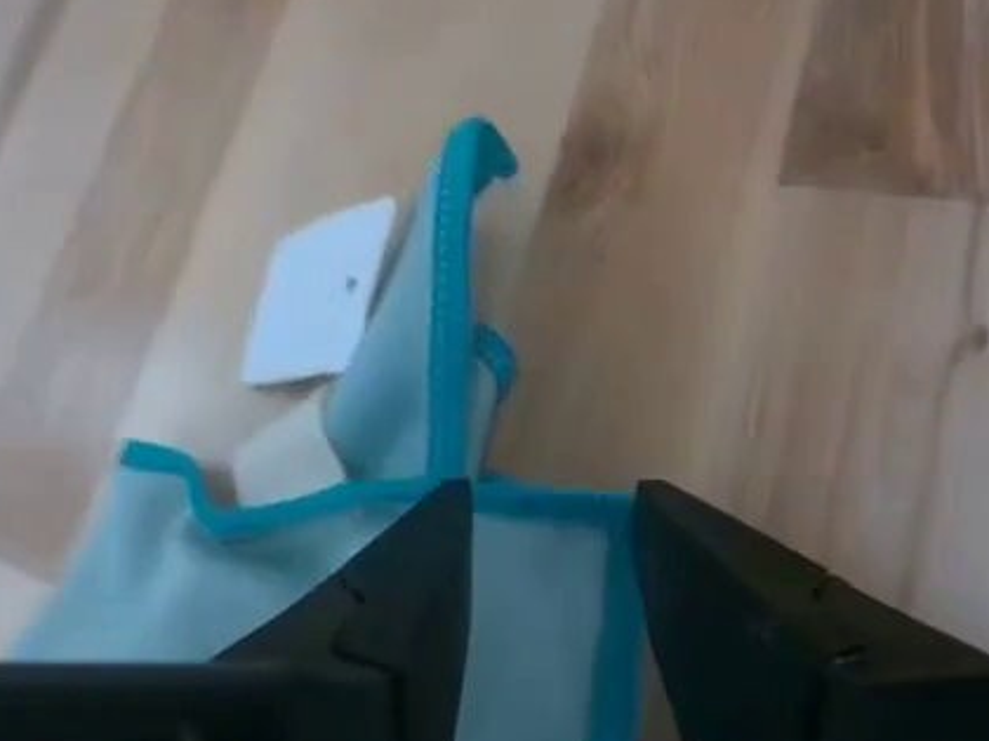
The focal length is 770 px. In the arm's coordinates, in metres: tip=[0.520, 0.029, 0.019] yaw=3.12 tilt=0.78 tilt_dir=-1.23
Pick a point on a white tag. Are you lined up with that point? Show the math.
White tag: pixel (328, 255)
Spot straight below the gripper: (580, 524)
Offset right in the image ~ -0.056 m
Offset up in the image ~ 0.064 m
Image right, in the arm's axes = (cos(yaw), sin(yaw)) = (cos(3.12), sin(3.12)) = (-1.000, 0.022)
Image up, in the arm's axes = (-sin(yaw), cos(yaw)) = (-0.022, -1.000)
Move = offset right * image right + offset up * image up = -0.056 * (-1.000, 0.022) + 0.064 * (-0.022, -1.000) = (0.055, -0.065) m
Target = tip + move = (0.520, 0.029) + (0.055, -0.065) = (0.575, -0.036) m
Length of the move = sqrt(0.055**2 + (-0.065)**2) = 0.085 m
Lined up (within 0.02 m)? 0.085 >= 0.02, so no
